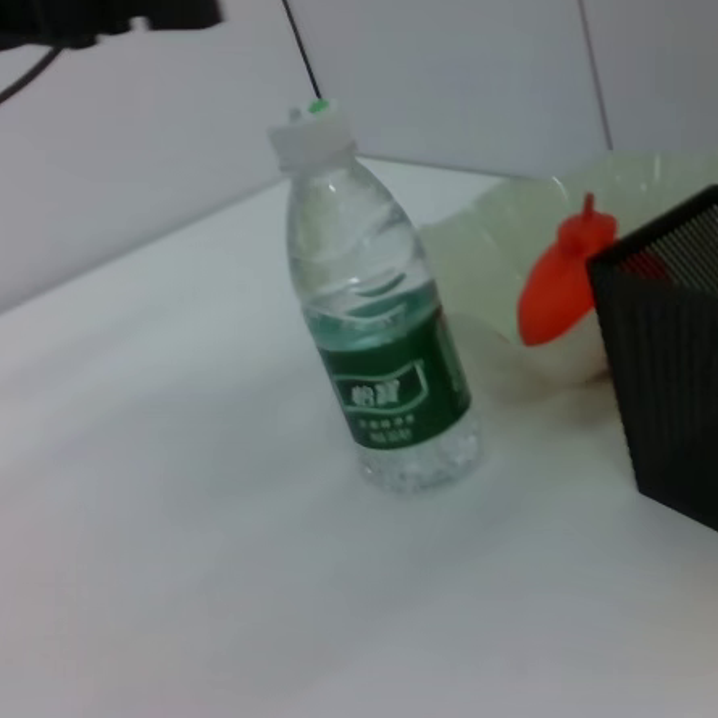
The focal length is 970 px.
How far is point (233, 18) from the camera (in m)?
0.925
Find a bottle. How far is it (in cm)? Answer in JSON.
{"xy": [359, 270], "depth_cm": 40.4}
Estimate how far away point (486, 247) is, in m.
0.601
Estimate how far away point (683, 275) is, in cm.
39.2
